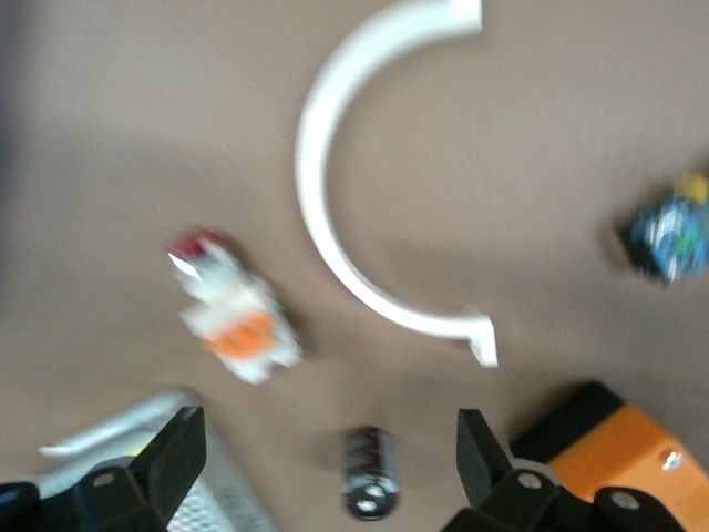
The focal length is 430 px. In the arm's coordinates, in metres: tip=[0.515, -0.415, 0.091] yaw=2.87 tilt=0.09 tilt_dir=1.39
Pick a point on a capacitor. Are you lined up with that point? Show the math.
Capacitor: at (372, 484)
Where the gripper would land: (338, 351)
Error right in the picture ≈ 0.017 m
Error up in the picture ≈ -0.057 m
Picture right, in the arm's axes = (cos(yaw), sin(yaw)) = (cos(2.87), sin(2.87)) = (-0.963, 0.268)
Picture up, in the arm's axes = (-sin(yaw), cos(yaw)) = (-0.268, -0.963)
Move = error right · picture right + error up · picture up = 0.017 · (-0.963, 0.268) + (-0.057) · (-0.268, -0.963) = (-0.001, 0.059) m
New position = tip + move = (0.515, -0.415) + (-0.001, 0.059) = (0.514, -0.356) m
Distance to move = √((-0.001)² + 0.059²) = 0.059 m
Lined up (within 0.02 m)? 0.059 ≥ 0.02, so no
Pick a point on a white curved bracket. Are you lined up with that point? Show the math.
White curved bracket: at (410, 24)
Where the gripper would land: (338, 351)
Error right in the picture ≈ 0.039 m
Error up in the picture ≈ 0.163 m
Picture right, in the arm's axes = (cos(yaw), sin(yaw)) = (cos(2.87), sin(2.87)) = (-0.963, 0.268)
Picture up, in the arm's axes = (-sin(yaw), cos(yaw)) = (-0.268, -0.963)
Move = error right · picture right + error up · picture up = 0.039 · (-0.963, 0.268) + 0.163 · (-0.268, -0.963) = (-0.081, -0.147) m
New position = tip + move = (0.515, -0.415) + (-0.081, -0.147) = (0.434, -0.562) m
Distance to move = √((-0.081)² + (-0.147)²) = 0.168 m
Lined up (within 0.02 m)? 0.168 ≥ 0.02, so no
